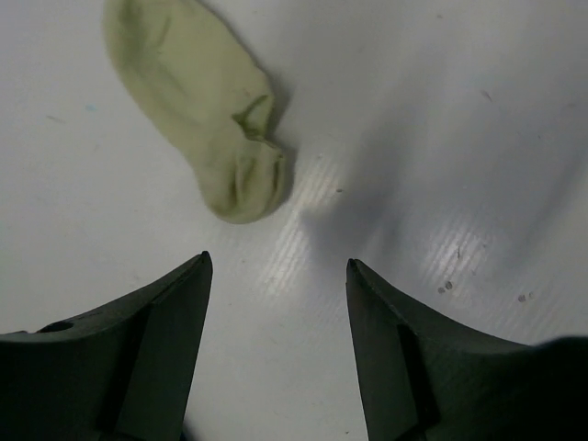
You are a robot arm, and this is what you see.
distant one of the spot at (221, 33), the spot at (384, 416): The spot at (221, 33)
distant one of the spot at (484, 252), the spot at (257, 407): The spot at (257, 407)
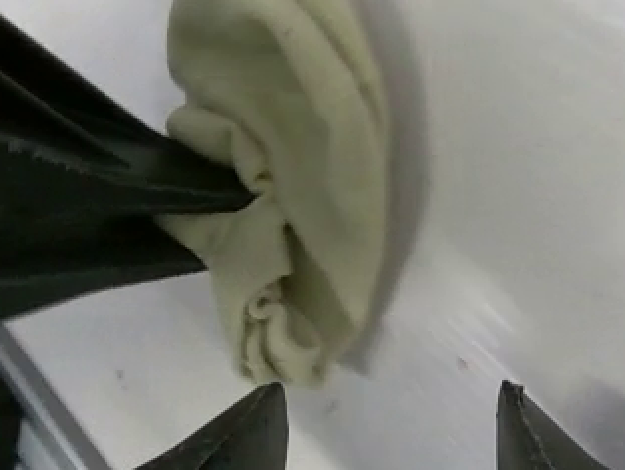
distant one of the spot at (58, 465), the spot at (496, 84): The spot at (58, 465)
distant one of the spot at (158, 283), the spot at (458, 307): The spot at (158, 283)
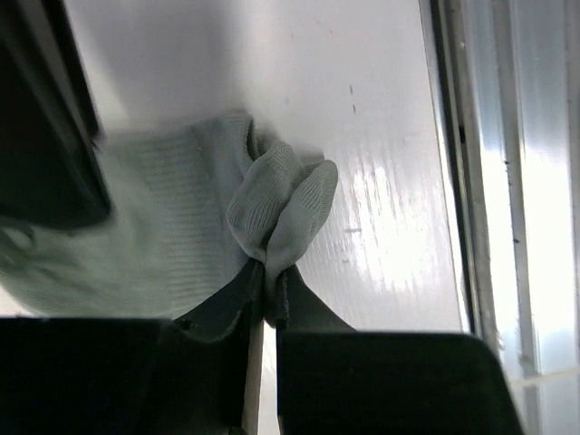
distant one of the spot at (518, 332), the spot at (538, 31): The spot at (518, 332)
distant one of the spot at (444, 295), the spot at (16, 193): The spot at (444, 295)
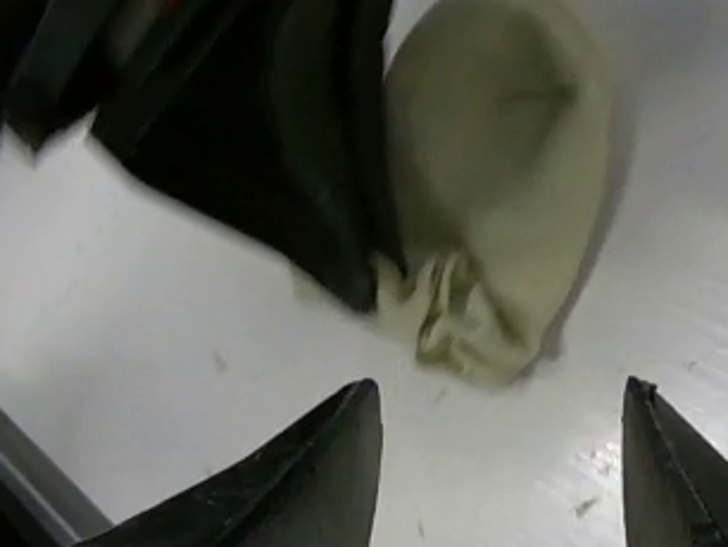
distant one of the spot at (143, 22), the spot at (607, 208): The spot at (607, 208)
distant one of the spot at (524, 267), the spot at (291, 29): The spot at (524, 267)
